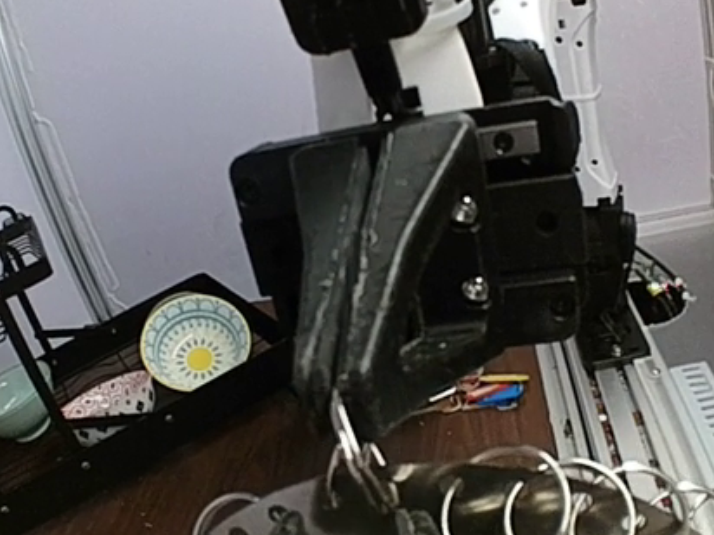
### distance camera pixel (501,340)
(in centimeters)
15.3

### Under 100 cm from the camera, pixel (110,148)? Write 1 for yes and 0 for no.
1

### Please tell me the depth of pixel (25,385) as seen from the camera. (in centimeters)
61.1

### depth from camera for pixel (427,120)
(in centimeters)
14.4

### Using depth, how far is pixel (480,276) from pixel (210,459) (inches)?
19.2

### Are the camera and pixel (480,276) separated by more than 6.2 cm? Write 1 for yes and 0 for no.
1

